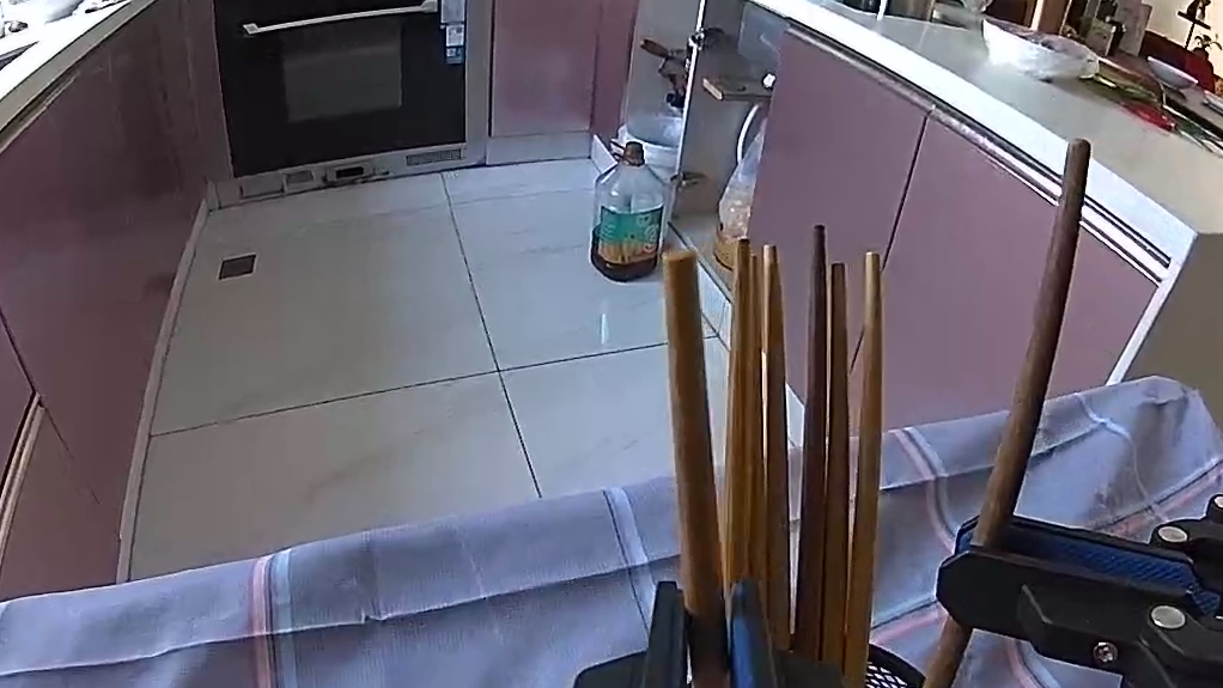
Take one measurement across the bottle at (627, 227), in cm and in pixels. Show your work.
True size ≈ 34.9 cm
Opposite edges: (623, 281), (635, 141)
Size in pixels = √((635 − 623)² + (281 − 141)²) = 141 px
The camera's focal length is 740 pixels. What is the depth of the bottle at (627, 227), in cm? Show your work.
Distance = focal length × true size ÷ size in pixels = 740 × 34.9 ÷ 141 = 183.2 cm
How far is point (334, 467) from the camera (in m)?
1.267
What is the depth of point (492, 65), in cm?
200.0
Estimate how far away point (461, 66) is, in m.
1.967
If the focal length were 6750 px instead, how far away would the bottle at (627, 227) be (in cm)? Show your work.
Distance = focal length × true size ÷ size in pixels = 6750 × 34.9 ÷ 141 = 1670.7 cm
